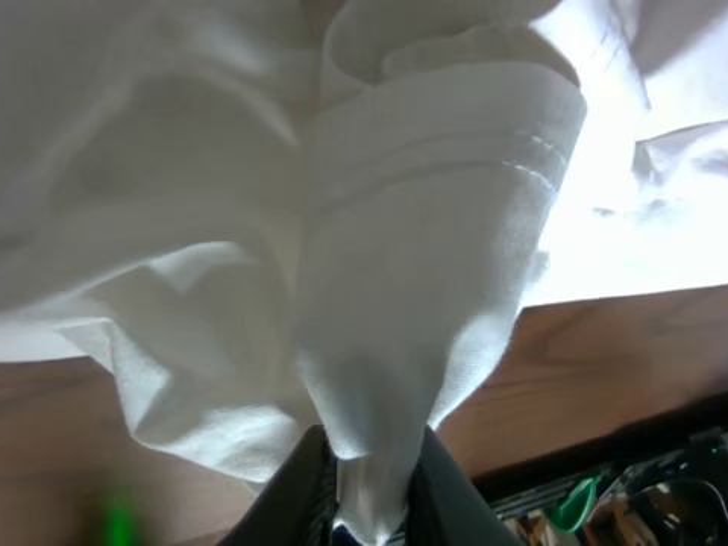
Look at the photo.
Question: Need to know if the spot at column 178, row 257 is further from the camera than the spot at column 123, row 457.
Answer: nope

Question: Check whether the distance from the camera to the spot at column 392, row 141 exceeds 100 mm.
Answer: yep

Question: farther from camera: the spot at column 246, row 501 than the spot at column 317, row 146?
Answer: yep

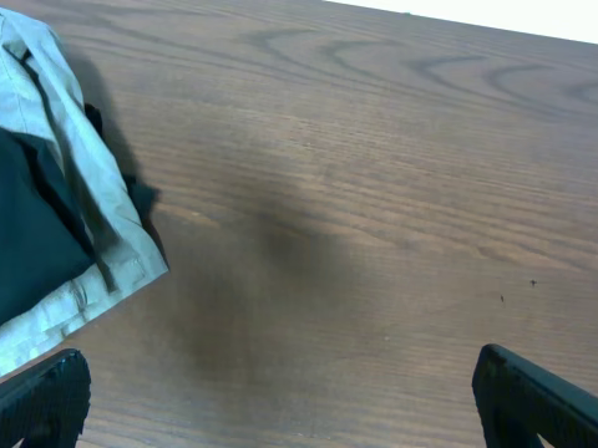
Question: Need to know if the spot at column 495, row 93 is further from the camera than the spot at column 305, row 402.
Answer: yep

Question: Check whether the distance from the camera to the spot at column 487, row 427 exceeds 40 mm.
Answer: yep

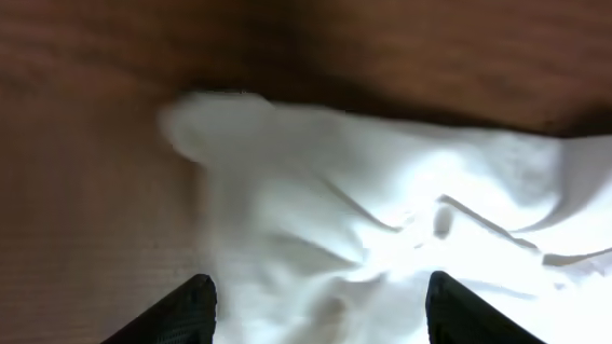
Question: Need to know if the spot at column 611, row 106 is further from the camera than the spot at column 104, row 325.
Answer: yep

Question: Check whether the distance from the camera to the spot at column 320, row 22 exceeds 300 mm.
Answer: nope

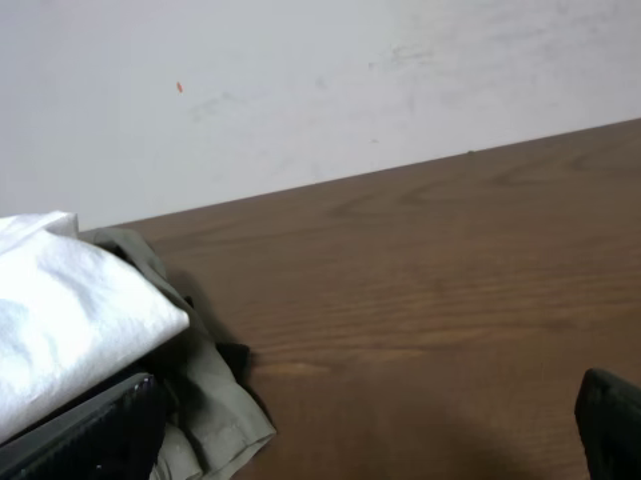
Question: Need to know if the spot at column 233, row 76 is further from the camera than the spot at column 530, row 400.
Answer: yep

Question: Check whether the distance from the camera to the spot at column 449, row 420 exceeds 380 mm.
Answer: nope

